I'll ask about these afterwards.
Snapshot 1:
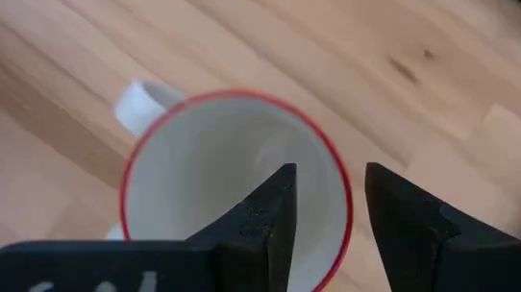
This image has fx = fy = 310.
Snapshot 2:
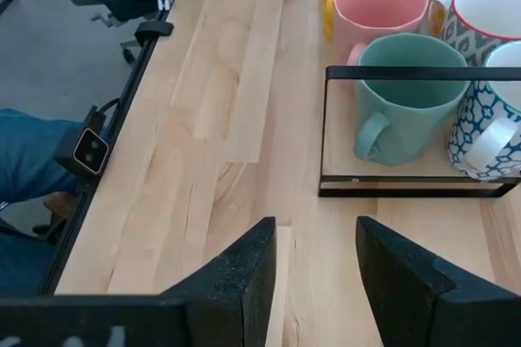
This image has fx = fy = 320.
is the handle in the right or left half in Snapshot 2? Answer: right
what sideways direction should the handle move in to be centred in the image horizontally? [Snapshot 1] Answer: right
